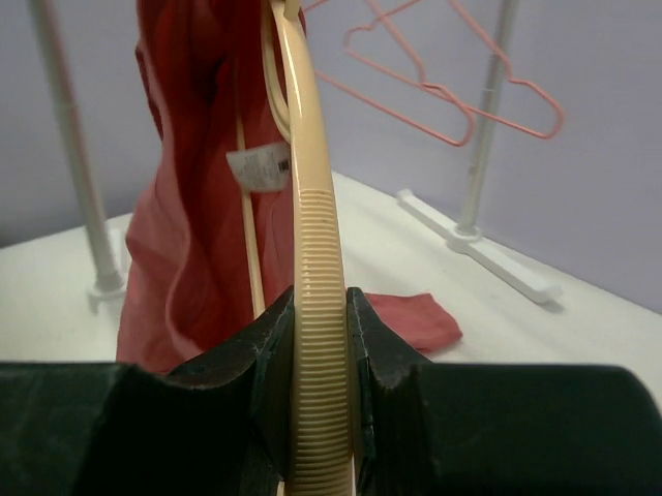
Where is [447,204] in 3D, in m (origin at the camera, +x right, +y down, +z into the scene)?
(0.203, -0.078, 0.770)

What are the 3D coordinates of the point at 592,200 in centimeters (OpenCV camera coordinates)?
(36.2, -6.3, 57.8)

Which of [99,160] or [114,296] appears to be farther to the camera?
[99,160]

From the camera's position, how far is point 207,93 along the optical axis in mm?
210

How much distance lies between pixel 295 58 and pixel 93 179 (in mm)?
398

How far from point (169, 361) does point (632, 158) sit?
0.592 metres

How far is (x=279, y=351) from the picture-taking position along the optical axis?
0.101 m

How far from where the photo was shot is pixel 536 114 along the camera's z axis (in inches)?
23.46

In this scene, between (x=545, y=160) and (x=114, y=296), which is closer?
(x=114, y=296)

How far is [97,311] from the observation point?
50.7 centimetres

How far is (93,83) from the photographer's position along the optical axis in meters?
0.676

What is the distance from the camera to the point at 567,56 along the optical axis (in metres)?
0.542

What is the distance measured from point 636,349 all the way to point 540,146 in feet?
1.007

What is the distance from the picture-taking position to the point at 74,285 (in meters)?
0.562

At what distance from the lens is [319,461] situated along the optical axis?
0.106 metres

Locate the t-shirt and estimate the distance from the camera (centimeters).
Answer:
[186,237], 20.9 centimeters

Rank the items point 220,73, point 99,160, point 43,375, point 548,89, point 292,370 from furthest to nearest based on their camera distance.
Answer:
point 99,160 > point 548,89 > point 220,73 > point 292,370 > point 43,375

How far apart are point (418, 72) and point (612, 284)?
0.467 m
